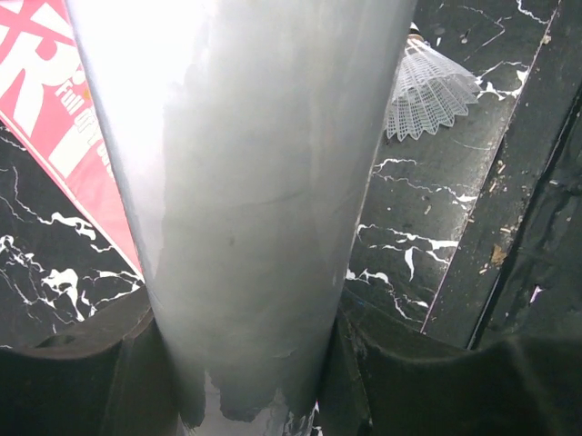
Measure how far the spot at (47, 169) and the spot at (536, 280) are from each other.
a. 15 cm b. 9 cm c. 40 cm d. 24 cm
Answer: c
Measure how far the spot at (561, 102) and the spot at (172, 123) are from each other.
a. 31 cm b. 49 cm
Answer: a
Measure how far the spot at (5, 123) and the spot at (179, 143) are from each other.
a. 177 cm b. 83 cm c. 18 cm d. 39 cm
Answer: d
